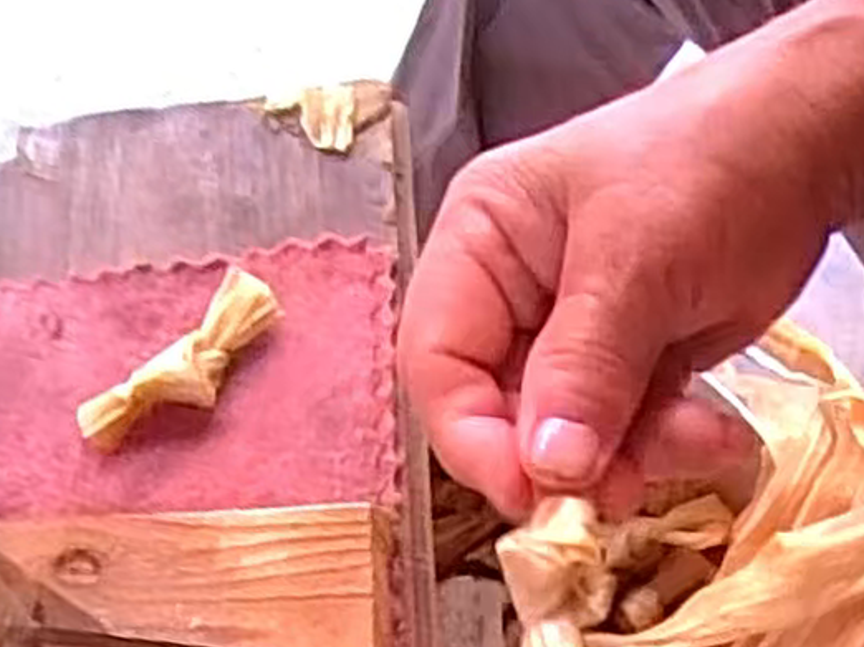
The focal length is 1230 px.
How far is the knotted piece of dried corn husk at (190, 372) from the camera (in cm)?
40.0
